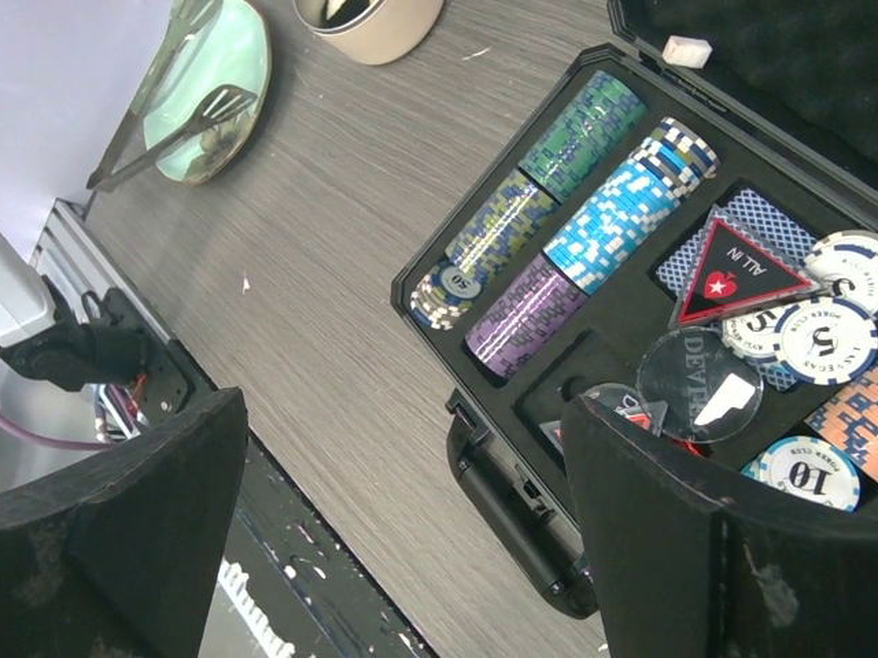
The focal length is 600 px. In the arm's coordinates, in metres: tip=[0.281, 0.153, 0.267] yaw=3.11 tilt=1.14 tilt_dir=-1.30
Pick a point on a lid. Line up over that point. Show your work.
Lid: pixel (867, 78)
Going straight down, the gripper lands at: (631, 429)
Offset right in the picture ~ 0.127 m
Offset up in the picture ~ 0.150 m
Picture right, in the arm's axes = (cos(yaw), sin(yaw)) = (cos(3.11), sin(3.11)) = (-1.000, 0.032)
Picture up, in the arm's axes = (-sin(yaw), cos(yaw)) = (-0.032, -1.000)
Move = offset right * picture right + offset up * picture up = 0.127 * (-1.000, 0.032) + 0.150 * (-0.032, -1.000) = (-0.132, -0.146) m
Goal = tip + move = (0.281, 0.153) + (-0.132, -0.146) = (0.149, 0.007) m
Length of the move = sqrt((-0.132)**2 + (-0.146)**2) = 0.197 m
Already lined up (within 0.02 m)? 0.197 >= 0.02, so no
